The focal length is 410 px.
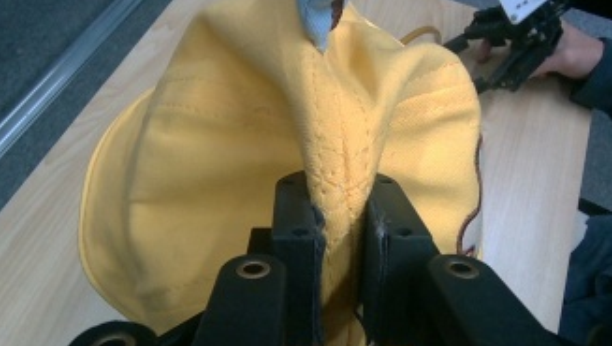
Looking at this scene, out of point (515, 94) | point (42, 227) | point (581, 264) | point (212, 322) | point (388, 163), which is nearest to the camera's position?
point (212, 322)

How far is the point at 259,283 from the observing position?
0.228 ft

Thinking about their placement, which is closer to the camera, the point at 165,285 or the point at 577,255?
the point at 165,285

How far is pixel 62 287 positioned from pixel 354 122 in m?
0.429

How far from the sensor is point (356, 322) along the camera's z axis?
0.097 metres

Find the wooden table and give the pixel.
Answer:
(12, 277)

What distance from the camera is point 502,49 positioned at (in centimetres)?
57.8

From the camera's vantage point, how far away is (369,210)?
9.4cm

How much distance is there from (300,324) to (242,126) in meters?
0.078

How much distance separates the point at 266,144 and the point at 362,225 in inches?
2.10

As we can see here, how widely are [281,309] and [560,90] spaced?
627mm

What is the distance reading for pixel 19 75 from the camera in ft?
4.213

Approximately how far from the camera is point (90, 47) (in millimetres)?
1352

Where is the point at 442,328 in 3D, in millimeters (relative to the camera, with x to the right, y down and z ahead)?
(22, 25, 65)

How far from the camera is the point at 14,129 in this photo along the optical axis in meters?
1.189

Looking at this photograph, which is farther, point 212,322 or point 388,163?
point 388,163

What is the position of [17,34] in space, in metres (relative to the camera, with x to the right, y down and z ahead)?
(-0.981, -0.472, 1.362)

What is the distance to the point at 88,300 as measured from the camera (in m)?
0.402
